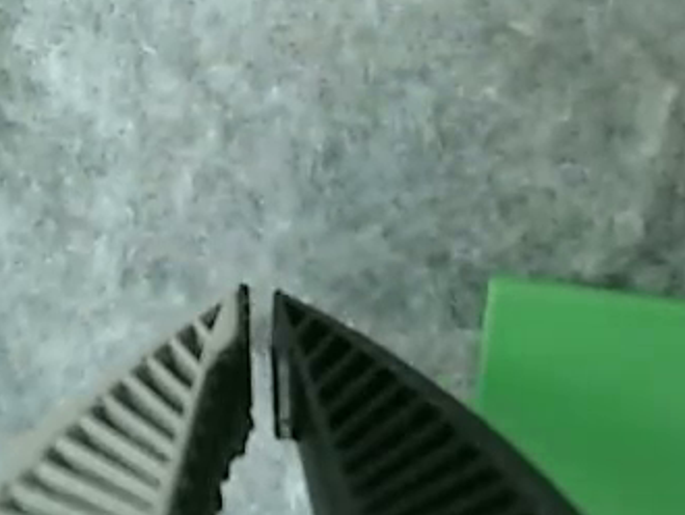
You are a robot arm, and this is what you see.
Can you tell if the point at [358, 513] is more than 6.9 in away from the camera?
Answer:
No
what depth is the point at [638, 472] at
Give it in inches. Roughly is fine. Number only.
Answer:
5
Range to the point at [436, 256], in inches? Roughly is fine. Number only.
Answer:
6
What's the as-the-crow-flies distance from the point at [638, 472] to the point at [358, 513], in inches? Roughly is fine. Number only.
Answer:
2
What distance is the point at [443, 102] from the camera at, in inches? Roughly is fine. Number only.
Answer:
6
